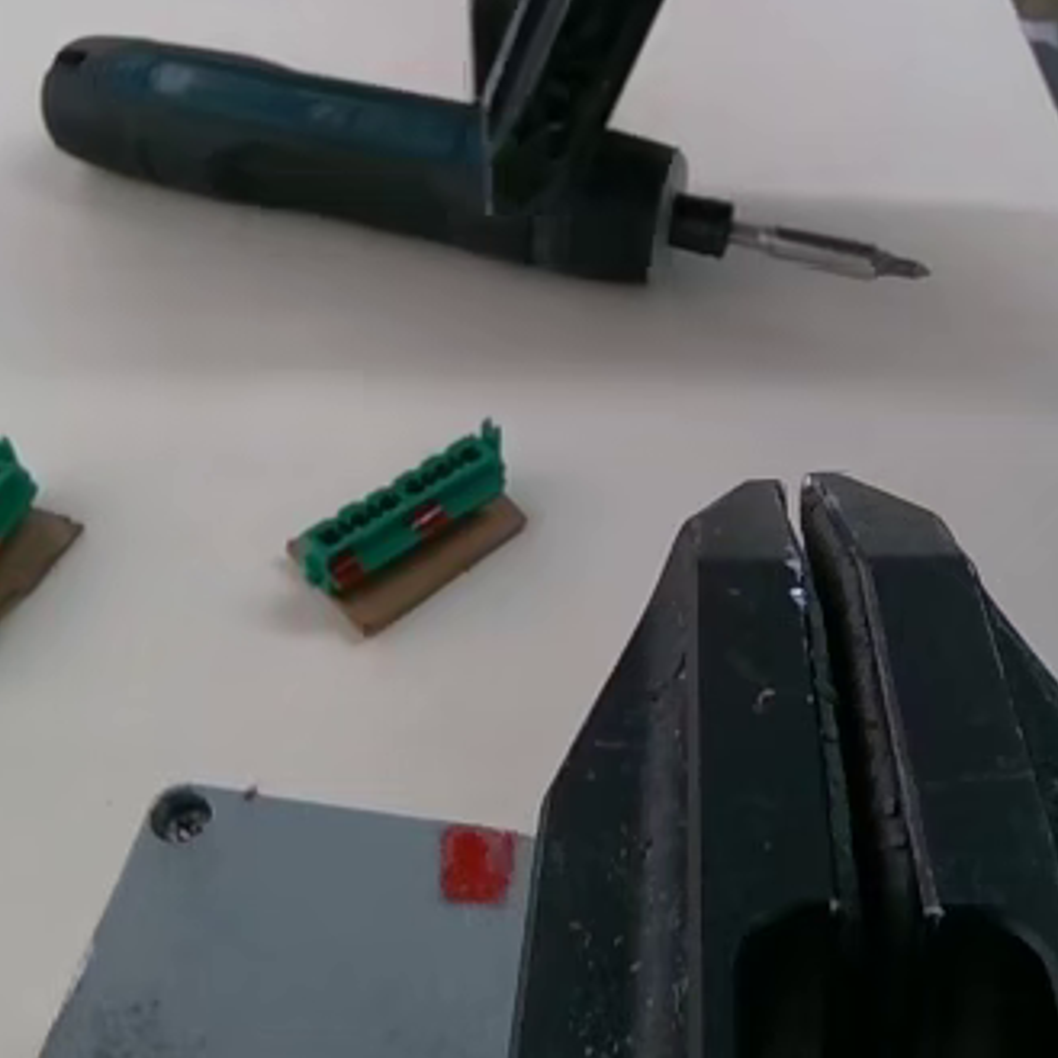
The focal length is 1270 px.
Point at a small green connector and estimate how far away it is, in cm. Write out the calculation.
Pixel: (455, 483)
Opposite edges: (305, 575), (500, 455)
Size in pixels = √((500 - 305)² + (575 - 455)²) = 229 px
True size ≈ 4.4 cm
Distance from the camera = focal length · true size / size in pixels = 1270 · 4.4 / 229 = 24.4 cm
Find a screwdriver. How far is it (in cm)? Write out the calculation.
Pixel: (210, 123)
Opposite edges: (42, 91), (924, 270)
Size in pixels = √((924 - 42)² + (270 - 91)²) = 900 px
True size ≈ 23.0 cm
Distance from the camera = focal length · true size / size in pixels = 1270 · 23.0 / 900 = 32.5 cm
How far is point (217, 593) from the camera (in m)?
0.247
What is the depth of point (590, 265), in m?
0.310
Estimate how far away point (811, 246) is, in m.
0.326
